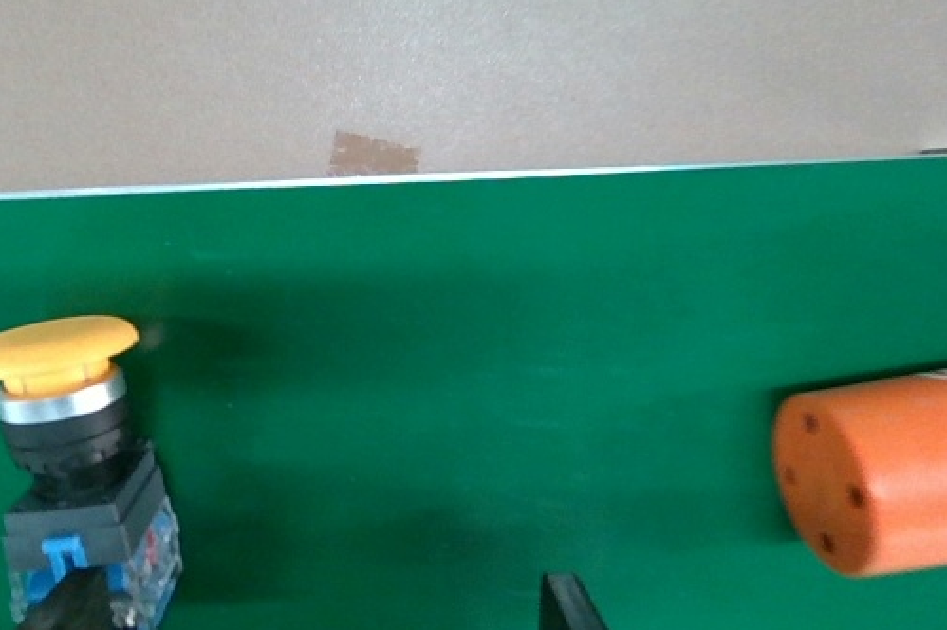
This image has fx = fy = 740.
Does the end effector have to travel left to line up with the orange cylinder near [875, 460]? no
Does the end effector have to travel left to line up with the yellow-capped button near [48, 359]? yes
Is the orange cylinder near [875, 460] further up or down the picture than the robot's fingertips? up
